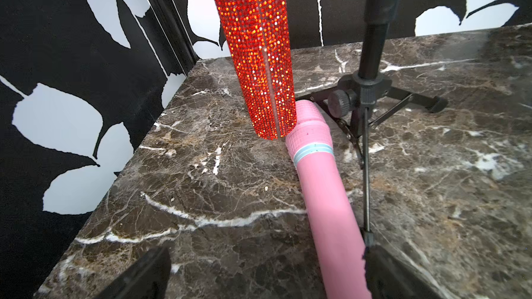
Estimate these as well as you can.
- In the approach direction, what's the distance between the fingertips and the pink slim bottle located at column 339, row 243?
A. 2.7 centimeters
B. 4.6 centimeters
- A
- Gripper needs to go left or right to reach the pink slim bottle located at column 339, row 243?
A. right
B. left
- A
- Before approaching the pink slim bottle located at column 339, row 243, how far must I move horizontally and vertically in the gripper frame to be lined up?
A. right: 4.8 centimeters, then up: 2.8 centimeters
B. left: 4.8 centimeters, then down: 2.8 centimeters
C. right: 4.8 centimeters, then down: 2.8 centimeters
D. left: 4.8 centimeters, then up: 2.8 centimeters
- C
